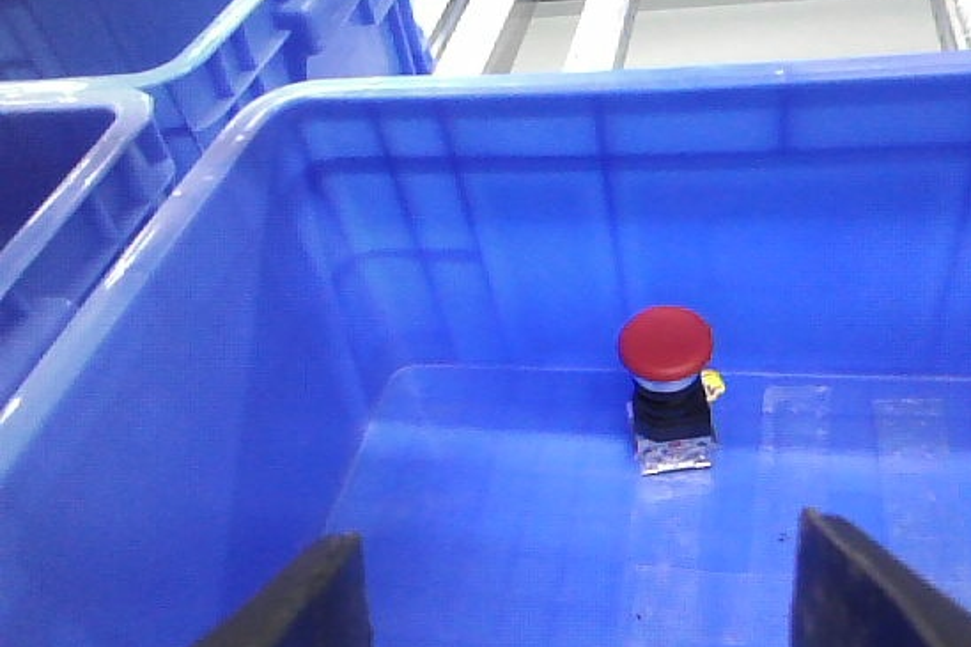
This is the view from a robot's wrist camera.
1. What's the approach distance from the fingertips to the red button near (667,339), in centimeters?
Around 22.1 centimeters to go.
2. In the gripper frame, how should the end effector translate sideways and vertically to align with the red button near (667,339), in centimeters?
Move the gripper 3.9 centimeters to the right and 4.4 centimeters down.
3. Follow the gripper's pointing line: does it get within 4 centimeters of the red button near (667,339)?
nope
